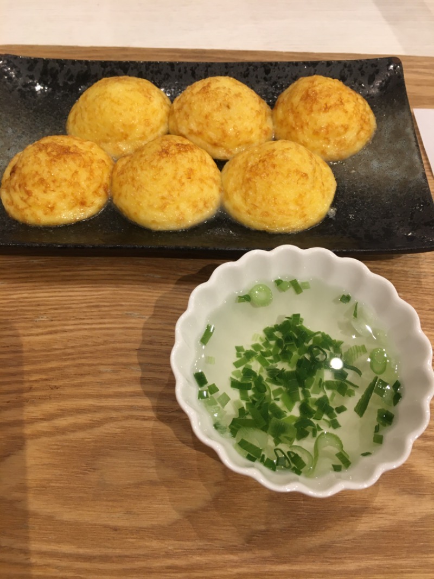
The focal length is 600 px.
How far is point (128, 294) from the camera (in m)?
0.25
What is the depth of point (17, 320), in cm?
24.1
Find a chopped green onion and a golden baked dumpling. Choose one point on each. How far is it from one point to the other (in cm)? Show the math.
Chopped green onion: pixel (365, 398), depth ~ 20.8 cm
Golden baked dumpling: pixel (278, 187), depth ~ 25.0 cm
Difference in the image plane ~ 8.4 cm
Depth difference = 25.0 - 20.8 = 4.2 cm
Straight-line distance = sqrt(difference in the image plane**2 + depth difference**2) = sqrt(8.4**2 + 4.2**2) = 9.4 cm
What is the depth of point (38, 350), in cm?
23.4
